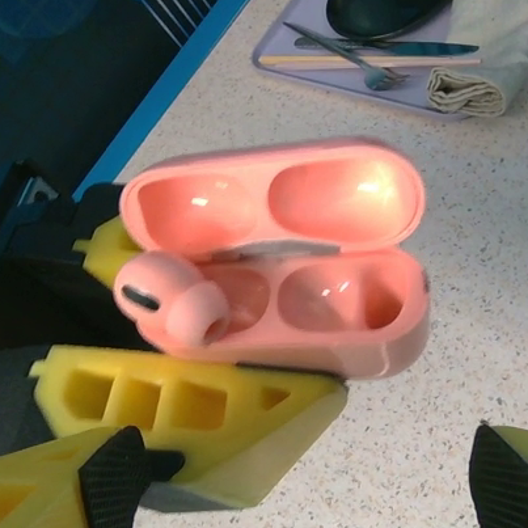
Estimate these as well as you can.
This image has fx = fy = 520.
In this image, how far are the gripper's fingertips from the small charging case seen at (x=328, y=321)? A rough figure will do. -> Something like 1 in.
